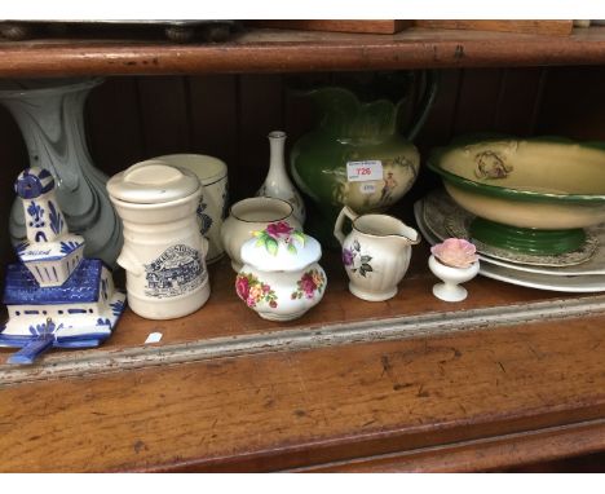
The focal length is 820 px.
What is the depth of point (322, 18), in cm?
84.2
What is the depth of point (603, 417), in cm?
83.9
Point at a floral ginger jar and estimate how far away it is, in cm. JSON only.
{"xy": [281, 273], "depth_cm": 89.0}
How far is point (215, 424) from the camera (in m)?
0.793
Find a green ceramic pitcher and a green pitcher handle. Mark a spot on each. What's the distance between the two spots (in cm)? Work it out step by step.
Green ceramic pitcher: pixel (361, 144), depth ≈ 100.3 cm
Green pitcher handle: pixel (425, 102), depth ≈ 103.3 cm
Gap across the image ≈ 10.1 cm
Depth gap = 103.3 − 100.3 = 3.0 cm
Straight-line distance = √(gap across the image² + depth gap²) = √(10.1² + 3.0²) = 10.5 cm
